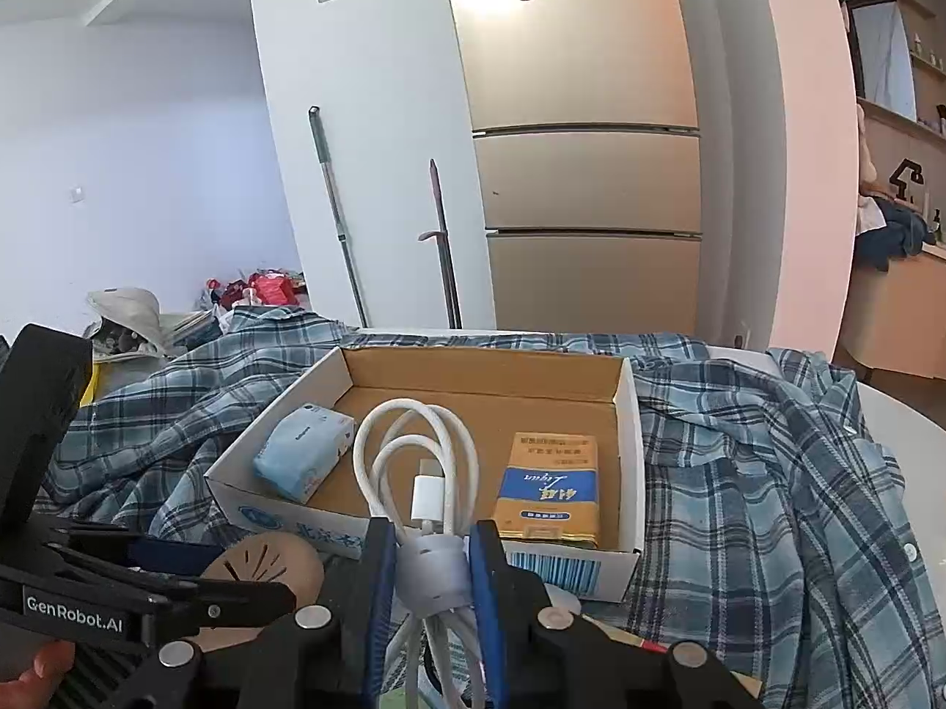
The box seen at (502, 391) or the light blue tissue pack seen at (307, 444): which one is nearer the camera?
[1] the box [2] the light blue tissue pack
[2]
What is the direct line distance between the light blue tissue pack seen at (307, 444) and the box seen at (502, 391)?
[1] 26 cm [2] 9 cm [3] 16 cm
[3]
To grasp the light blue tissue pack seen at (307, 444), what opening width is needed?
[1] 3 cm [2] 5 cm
[2]
